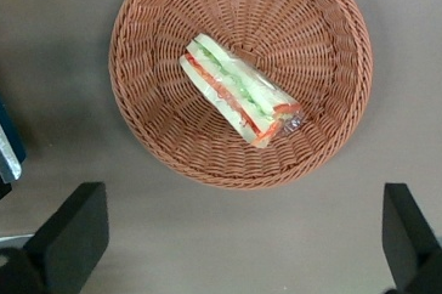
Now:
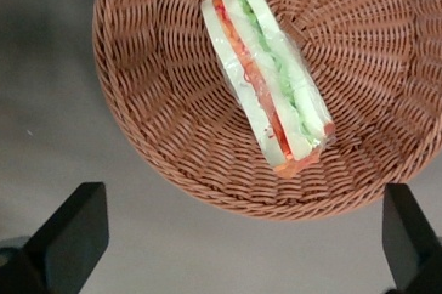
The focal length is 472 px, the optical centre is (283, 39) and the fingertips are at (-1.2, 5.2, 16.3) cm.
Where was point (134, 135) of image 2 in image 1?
[170, 162]
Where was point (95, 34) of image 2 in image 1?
[120, 107]
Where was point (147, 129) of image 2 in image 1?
[178, 155]
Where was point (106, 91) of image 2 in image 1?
[141, 140]
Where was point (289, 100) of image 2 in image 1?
[247, 99]
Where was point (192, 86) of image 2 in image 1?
[197, 116]
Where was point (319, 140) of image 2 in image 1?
[271, 116]
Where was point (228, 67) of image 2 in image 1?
[207, 93]
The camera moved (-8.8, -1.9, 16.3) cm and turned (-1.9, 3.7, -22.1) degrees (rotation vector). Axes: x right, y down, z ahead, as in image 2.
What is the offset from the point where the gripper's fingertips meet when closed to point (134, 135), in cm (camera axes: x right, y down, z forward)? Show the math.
Match in image 1: (170, 162)
Lens distortion: small
Corrected for the turn = (170, 162) rotated by (1.9, -3.7, 22.1) degrees = (103, 90)
Shift in y = 90 − 135 = -45 px
Pixels from centre = 90 − 39 = 51 px
Depth = (focal length × move down − pixels from centre × move ahead) ÷ shift = (472 × (-1.9) − 51 × 16.3) ÷ (-45) = (-896.8 − 831.3) ÷ (-45) = -1728.1 ÷ (-45) = 38.4 cm
Right of the camera = (x − centre x) × depth ÷ focal length = (134 − 283) × 38.4 ÷ 472 = -12.1 cm
Down from the camera = (y − centre y) × depth ÷ focal length = (135 − 39) × 38.4 ÷ 472 = 7.8 cm
From the fingertips = (right, down, depth) − fingertips = (-12.1, 7.8, 38.4) − (-1.2, 5.2, 16.3) = (-10.9, 2.6, 22.1) cm
Would closing now pinch that exact spot? no
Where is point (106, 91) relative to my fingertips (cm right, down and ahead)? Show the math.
Match in image 1: (141, 140)
Lens distortion: small
Corrected for the turn = (141, 140) rotated by (1.9, -3.7, 22.1) degrees = (83, 59)
Shift in y = 59 − 91 = -32 px
Pixels from centre = 59 − 39 = 20 px
Depth = (focal length × move down − pixels from centre × move ahead) ÷ shift = (472 × (-1.9) − 20 × 16.3) ÷ (-32) = (-896.8 − 326) ÷ (-32) = -1222.8 ÷ (-32) = 38.2 cm
Right of the camera ≈ -14.4 cm
Down from the camera ≈ 4.3 cm
From the fingertips = (right, down, depth) − fingertips = (-14.4, 4.3, 38.2) − (-1.2, 5.2, 16.3) = (-13.2, -0.9, 21.9) cm
Would closing now pinch that exact spot? no
